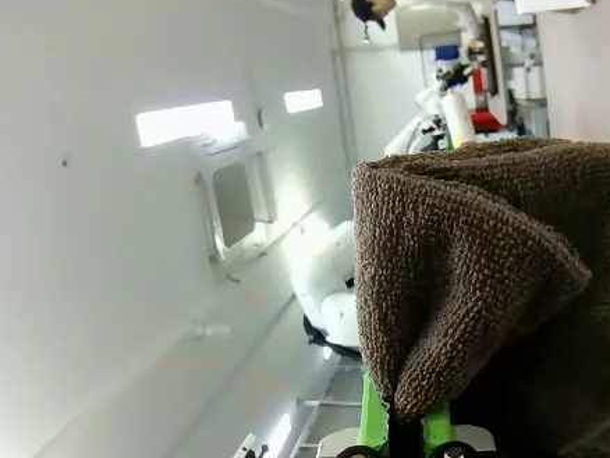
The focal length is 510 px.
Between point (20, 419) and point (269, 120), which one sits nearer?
point (20, 419)

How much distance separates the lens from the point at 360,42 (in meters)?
5.95

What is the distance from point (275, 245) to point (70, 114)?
2170mm

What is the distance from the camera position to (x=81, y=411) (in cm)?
199.7

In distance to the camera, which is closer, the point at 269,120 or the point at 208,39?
the point at 208,39

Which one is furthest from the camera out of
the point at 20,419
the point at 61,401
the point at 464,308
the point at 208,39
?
the point at 208,39

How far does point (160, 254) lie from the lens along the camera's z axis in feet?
8.73

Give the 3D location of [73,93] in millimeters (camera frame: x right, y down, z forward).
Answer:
(-1059, -627, 2114)

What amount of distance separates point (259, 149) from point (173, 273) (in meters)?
1.44

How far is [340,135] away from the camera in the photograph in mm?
5748

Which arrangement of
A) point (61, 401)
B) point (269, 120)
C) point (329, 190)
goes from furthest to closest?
point (329, 190) > point (269, 120) > point (61, 401)

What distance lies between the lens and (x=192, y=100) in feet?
9.96

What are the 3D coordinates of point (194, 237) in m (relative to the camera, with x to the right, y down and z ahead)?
(-0.655, 0.047, 2.960)

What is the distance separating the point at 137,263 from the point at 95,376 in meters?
0.62

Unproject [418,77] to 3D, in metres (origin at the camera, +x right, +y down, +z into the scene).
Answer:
(1.368, -1.843, 5.875)

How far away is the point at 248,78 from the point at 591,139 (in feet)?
11.06

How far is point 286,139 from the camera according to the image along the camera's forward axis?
4.34 meters

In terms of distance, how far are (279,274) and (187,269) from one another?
125.9 centimetres

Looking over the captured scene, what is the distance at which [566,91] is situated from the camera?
76.4cm

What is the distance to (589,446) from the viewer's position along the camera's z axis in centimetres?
11.9

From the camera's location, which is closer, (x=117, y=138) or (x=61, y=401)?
(x=61, y=401)

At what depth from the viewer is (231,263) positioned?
333.9 cm

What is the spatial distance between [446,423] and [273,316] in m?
3.82
